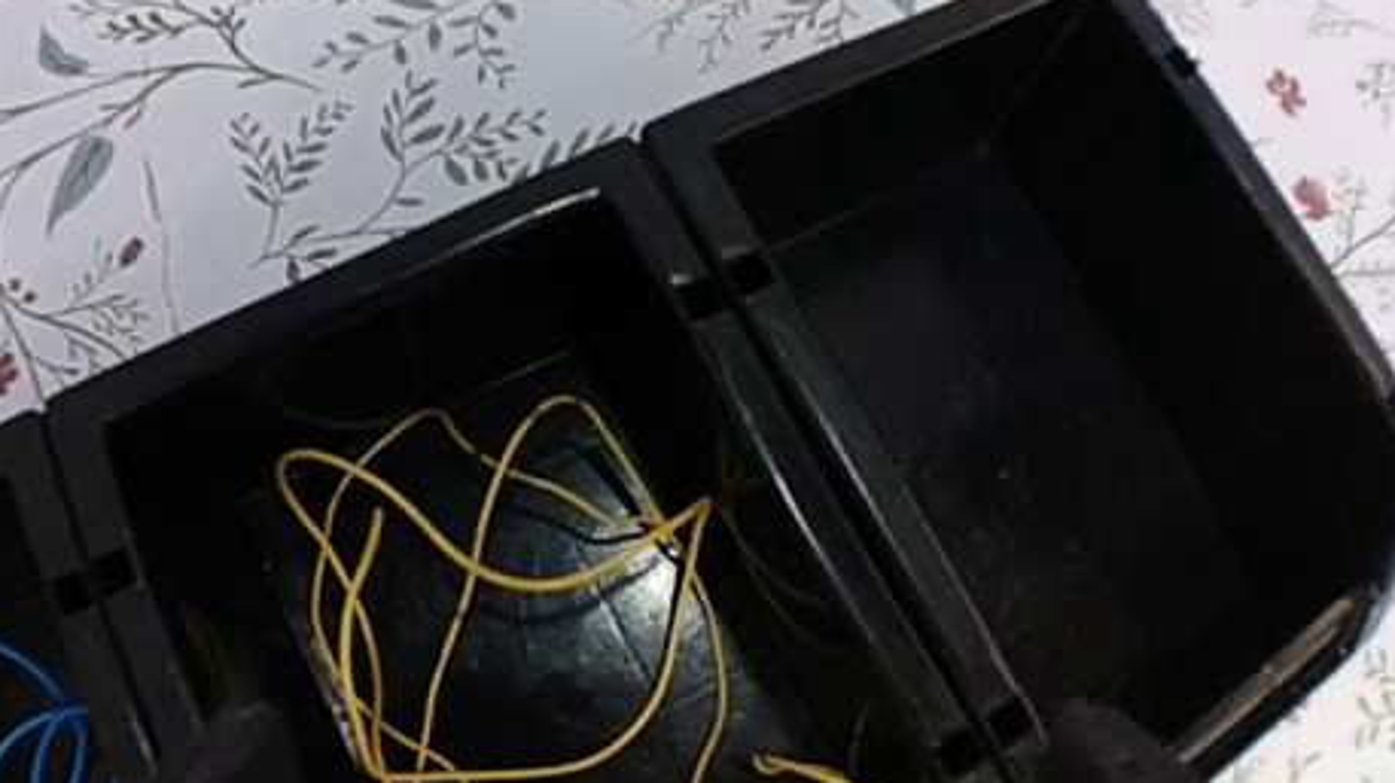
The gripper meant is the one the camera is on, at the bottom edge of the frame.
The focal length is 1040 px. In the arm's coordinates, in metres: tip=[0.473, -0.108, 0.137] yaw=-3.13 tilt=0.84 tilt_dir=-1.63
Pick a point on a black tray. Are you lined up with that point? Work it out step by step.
Black tray: at (568, 281)
Spot straight below the gripper: (620, 704)
Gap right in the picture: about -0.012 m
Gap up in the picture: about 0.086 m
Picture right, in the arm's axes = (cos(yaw), sin(yaw)) = (cos(-3.13), sin(-3.13)) = (-1.000, -0.012)
Picture up, in the arm's axes = (-sin(yaw), cos(yaw)) = (0.012, -1.000)
Move = gap right * picture right + gap up * picture up = -0.012 * (-1.000, -0.012) + 0.086 * (0.012, -1.000) = (0.013, -0.086) m
Goal = tip + move = (0.473, -0.108) + (0.013, -0.086) = (0.486, -0.194) m
Distance to move = sqrt(0.013^2 + (-0.086)^2) = 0.087 m
Lined up (within 0.02 m)? 0.087 >= 0.02, so no
